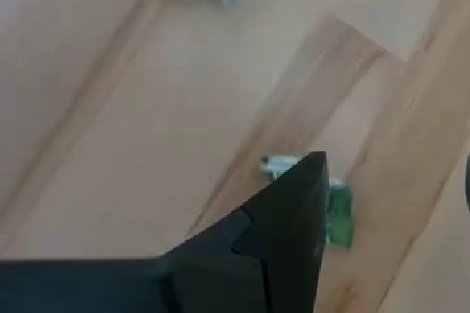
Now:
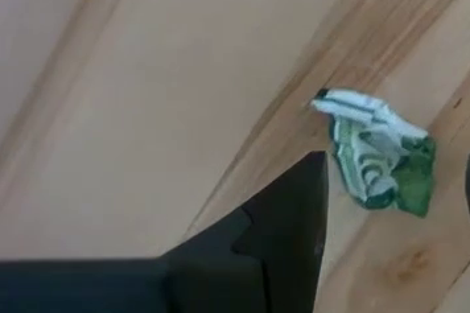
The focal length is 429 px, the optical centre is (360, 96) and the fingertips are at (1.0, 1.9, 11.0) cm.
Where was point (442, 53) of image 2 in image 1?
[348, 124]
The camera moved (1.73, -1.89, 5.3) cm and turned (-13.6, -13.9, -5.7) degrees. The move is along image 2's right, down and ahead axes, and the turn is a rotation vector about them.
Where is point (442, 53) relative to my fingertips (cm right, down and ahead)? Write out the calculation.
Match in image 1: (348, 124)
Lens distortion: small
Corrected for the turn = (348, 124) rotated by (13.6, 13.9, 5.7) degrees = (457, 24)
Shift in y = 24 - 53 = -29 px
Pixels from centre = 24 - 96 = -72 px
Depth = (focal length * move down - pixels from centre * move ahead) / shift = (429 * (-1.89) - (-72) * 5.3) / (-29) = (-810.81 - (-381.6)) / (-29) = -429.21 / (-29) = 14.8 cm
Right of the camera = (x - centre x) * depth / focal length = (442 - 360) * 14.8 / 429 = 2.8 cm
Down from the camera = (y - centre y) * depth / focal length = (53 - 96) * 14.8 / 429 = -1.5 cm
From the fingertips = (right, down, depth) - fingertips = (2.8, -1.5, 14.8) - (1.0, 1.9, 11.0) = (1.8, -3.4, 3.8) cm
Between the fingers? no
